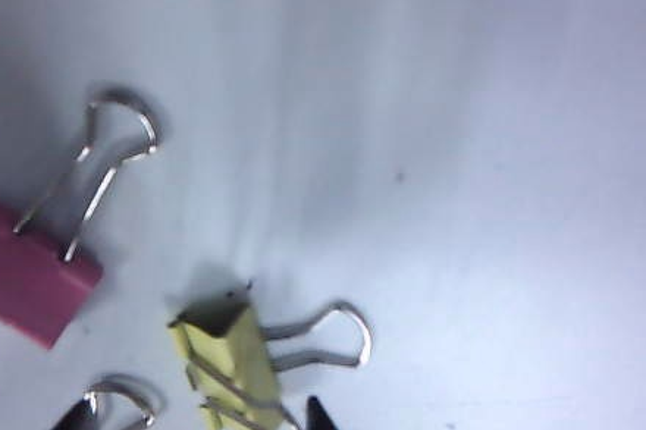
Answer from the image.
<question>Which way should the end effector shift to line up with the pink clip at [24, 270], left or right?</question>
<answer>Left.</answer>
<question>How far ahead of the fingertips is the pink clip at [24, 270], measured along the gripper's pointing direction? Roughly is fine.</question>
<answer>3 cm.</answer>
